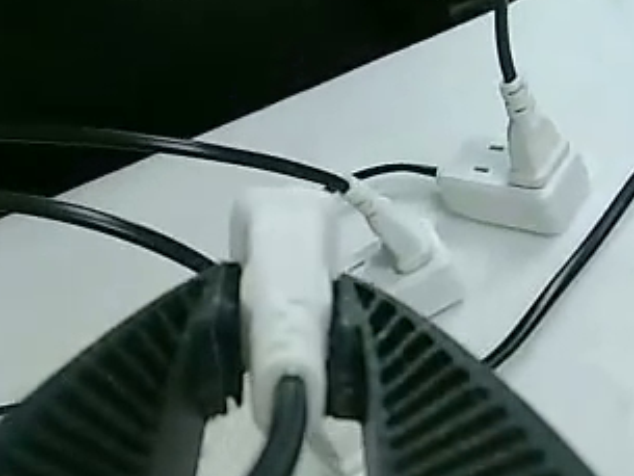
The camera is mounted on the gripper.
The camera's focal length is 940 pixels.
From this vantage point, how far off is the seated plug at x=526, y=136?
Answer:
Approximately 32.1 cm
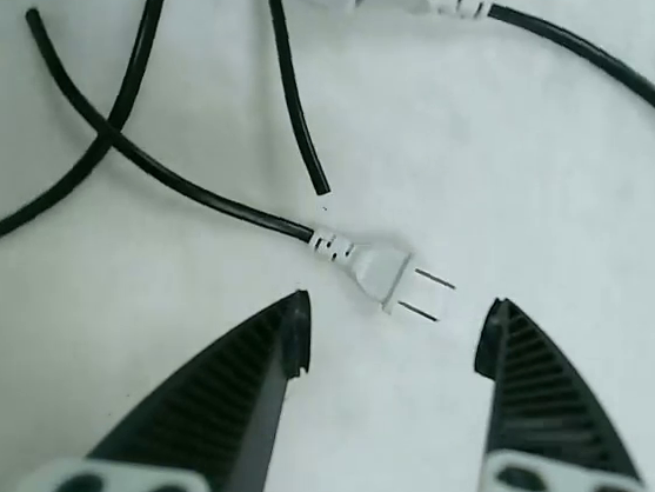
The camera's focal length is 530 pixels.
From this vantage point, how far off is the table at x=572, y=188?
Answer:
Approximately 18.7 cm
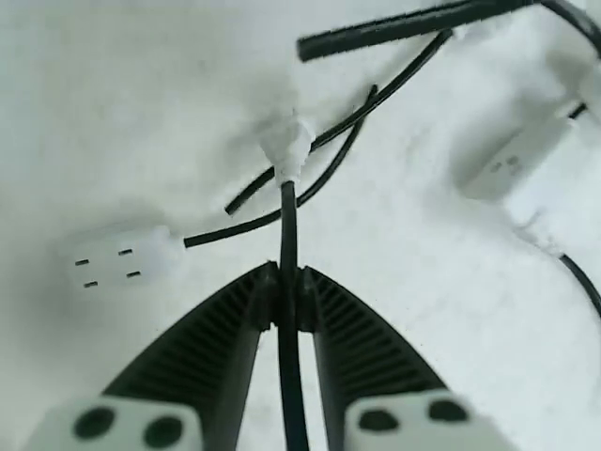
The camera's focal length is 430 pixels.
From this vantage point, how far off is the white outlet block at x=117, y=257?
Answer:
Approximately 21.1 cm
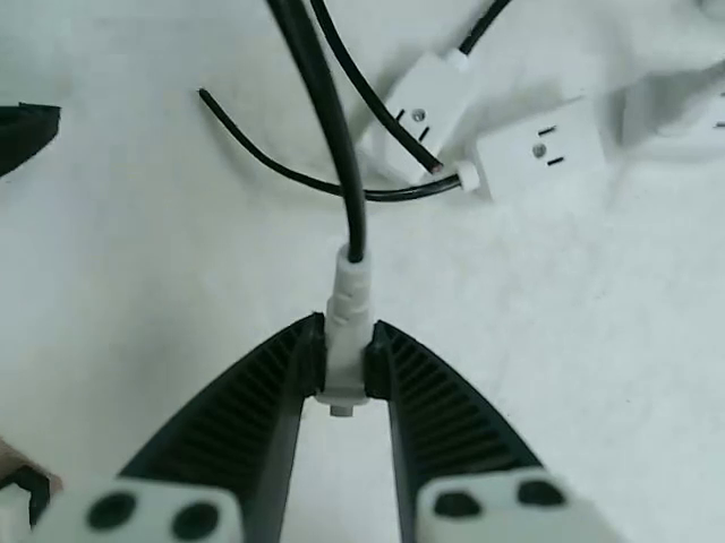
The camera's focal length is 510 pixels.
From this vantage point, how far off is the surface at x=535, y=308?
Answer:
Approximately 22.6 cm
